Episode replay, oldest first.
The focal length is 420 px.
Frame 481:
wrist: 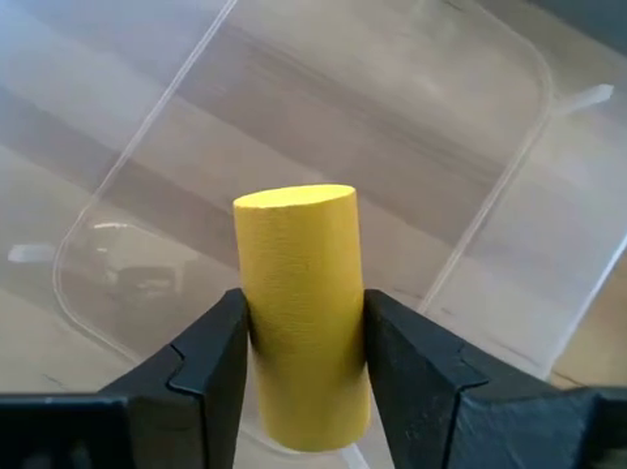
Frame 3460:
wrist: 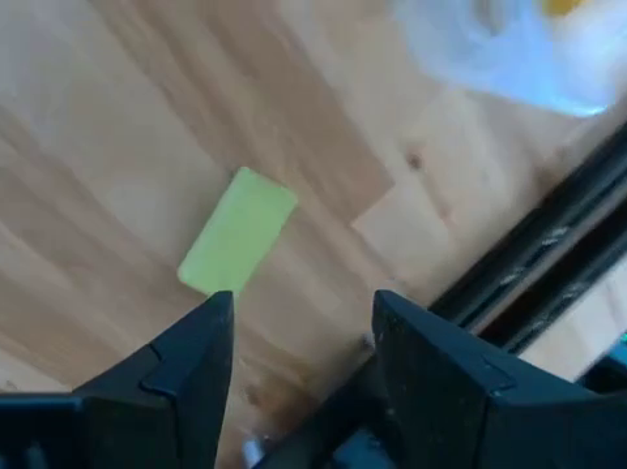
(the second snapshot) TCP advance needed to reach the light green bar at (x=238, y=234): 3.6 inches
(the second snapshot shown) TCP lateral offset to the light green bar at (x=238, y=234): left by 1.0 inches
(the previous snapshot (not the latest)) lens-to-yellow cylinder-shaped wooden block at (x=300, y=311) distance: 3.8 inches
